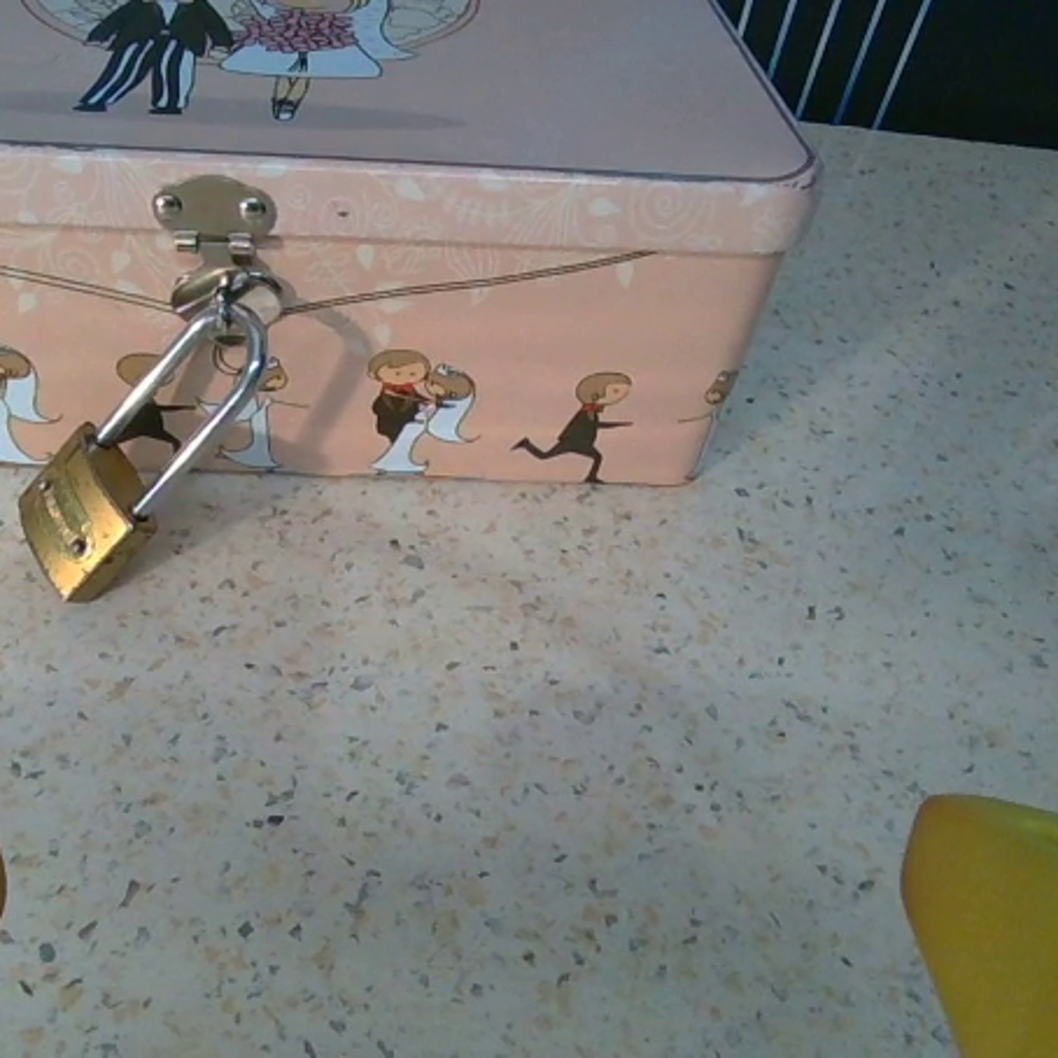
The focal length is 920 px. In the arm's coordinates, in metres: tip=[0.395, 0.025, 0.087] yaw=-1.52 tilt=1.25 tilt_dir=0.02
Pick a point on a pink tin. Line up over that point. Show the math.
Pink tin: pixel (457, 80)
Going straight down, the gripper lands at: (409, 1053)
Offset right in the picture ≈ 0.002 m
Offset up in the picture ≈ 0.168 m
Picture right, in the arm's axes = (cos(yaw), sin(yaw)) = (cos(-1.52), sin(-1.52)) = (0.051, -0.999)
Picture up, in the arm's axes = (-sin(yaw), cos(yaw)) = (0.999, 0.051)
Move = offset right * picture right + offset up * picture up = 0.002 * (0.051, -0.999) + 0.168 * (0.999, 0.051) = (0.168, 0.007) m
Target = tip + move = (0.395, 0.025) + (0.168, 0.007) = (0.563, 0.032) m
Distance to move = sqrt(0.168^2 + 0.007^2) = 0.168 m
Lined up before the move (within 0.02 m)? 0.168 >= 0.02, so no
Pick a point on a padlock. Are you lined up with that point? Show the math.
Padlock: pixel (85, 518)
Going straight down, the gripper lands at: (409, 1053)
Offset right in the picture ≈ -0.072 m
Offset up in the picture ≈ 0.094 m
Picture right, in the arm's axes = (cos(yaw), sin(yaw)) = (cos(-1.52), sin(-1.52)) = (0.051, -0.999)
Picture up, in the arm's axes = (-sin(yaw), cos(yaw)) = (0.999, 0.051)
Move = offset right * picture right + offset up * picture up = -0.072 * (0.051, -0.999) + 0.094 * (0.999, 0.051) = (0.090, 0.077) m
Target = tip + move = (0.395, 0.025) + (0.090, 0.077) = (0.485, 0.102) m
Distance to move = sqrt(0.090^2 + 0.077^2) = 0.118 m
Lined up (within 0.02 m)? 0.118 >= 0.02, so no
